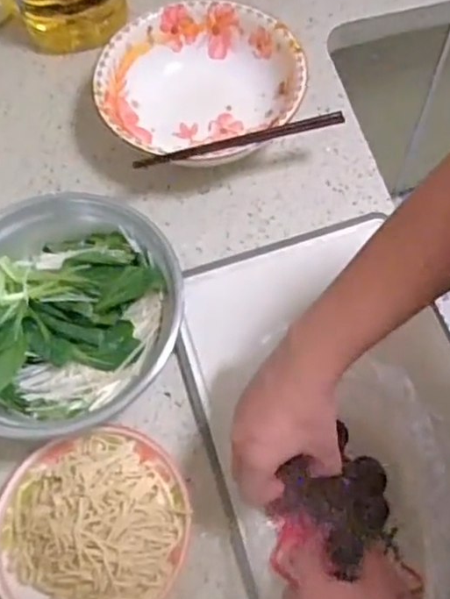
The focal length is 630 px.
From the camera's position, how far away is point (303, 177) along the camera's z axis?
0.79 meters

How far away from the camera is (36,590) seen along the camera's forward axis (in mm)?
618

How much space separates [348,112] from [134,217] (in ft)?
1.09

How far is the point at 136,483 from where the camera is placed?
0.64 metres

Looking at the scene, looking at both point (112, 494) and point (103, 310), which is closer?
point (112, 494)

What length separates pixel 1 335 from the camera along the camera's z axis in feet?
2.23

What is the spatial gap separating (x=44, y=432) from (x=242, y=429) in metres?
0.20

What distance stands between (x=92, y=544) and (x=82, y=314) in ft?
0.73

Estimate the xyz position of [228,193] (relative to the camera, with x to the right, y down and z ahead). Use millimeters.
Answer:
(5, -137, 798)

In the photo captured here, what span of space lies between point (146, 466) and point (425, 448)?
0.27 m

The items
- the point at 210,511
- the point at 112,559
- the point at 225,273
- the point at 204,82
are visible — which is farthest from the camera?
the point at 204,82

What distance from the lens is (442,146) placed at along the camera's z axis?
148.5 centimetres

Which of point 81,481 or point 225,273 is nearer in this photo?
point 81,481

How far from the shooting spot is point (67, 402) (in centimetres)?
67.7

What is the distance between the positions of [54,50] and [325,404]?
668 mm

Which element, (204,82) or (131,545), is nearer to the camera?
(131,545)

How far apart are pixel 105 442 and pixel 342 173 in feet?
1.39

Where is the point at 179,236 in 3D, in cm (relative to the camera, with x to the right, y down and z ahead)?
(-5.5, -7.9, 77.2)

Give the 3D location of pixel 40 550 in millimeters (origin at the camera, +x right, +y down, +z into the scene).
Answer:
(-162, 218, 603)

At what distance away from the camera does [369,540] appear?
57.6 cm

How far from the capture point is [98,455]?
65.1 centimetres

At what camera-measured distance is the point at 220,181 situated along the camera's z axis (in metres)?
0.80

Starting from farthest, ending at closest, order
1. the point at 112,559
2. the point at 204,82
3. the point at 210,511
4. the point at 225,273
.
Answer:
the point at 204,82, the point at 225,273, the point at 210,511, the point at 112,559
